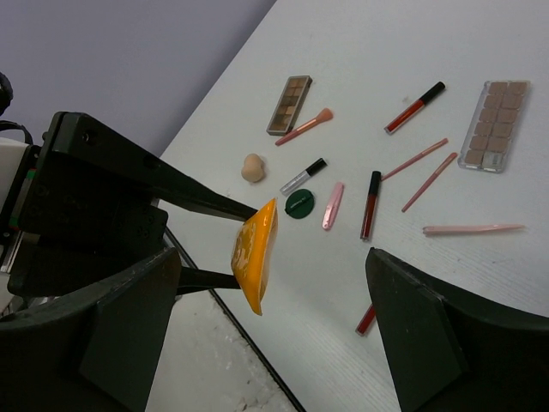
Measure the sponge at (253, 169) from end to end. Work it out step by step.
Physical span ~ 5.4 cm
Opposite edges: (253, 154), (253, 183)
Span in the image = 183 - 154 = 29 px
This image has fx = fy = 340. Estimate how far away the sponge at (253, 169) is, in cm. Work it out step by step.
Distance = focal length * physical span / span in the image = 340 * 5.4 / 29 = 63.3 cm
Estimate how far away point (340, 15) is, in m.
0.68
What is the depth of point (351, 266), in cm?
47.0
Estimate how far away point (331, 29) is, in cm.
67.9
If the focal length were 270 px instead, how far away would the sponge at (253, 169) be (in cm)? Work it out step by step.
Distance = focal length * physical span / span in the image = 270 * 5.4 / 29 = 50.3 cm
